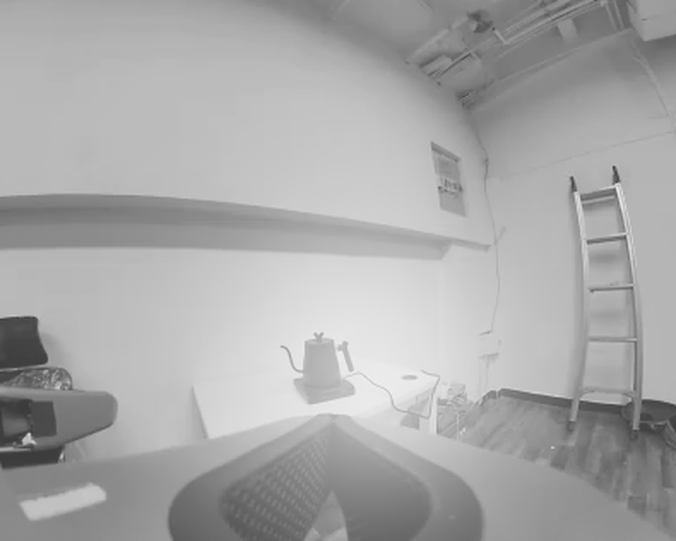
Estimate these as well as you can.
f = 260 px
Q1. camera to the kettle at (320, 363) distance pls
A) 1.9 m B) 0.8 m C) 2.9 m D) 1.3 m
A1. B) 0.8 m

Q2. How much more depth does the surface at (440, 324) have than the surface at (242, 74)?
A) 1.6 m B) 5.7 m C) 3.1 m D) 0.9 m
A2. D) 0.9 m

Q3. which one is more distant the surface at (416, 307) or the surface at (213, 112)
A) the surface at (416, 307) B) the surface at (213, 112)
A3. A) the surface at (416, 307)

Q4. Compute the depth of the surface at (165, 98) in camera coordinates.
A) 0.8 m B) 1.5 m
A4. A) 0.8 m

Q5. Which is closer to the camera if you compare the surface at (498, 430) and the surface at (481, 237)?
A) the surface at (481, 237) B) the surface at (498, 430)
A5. B) the surface at (498, 430)

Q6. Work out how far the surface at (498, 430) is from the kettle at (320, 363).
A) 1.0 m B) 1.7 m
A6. B) 1.7 m

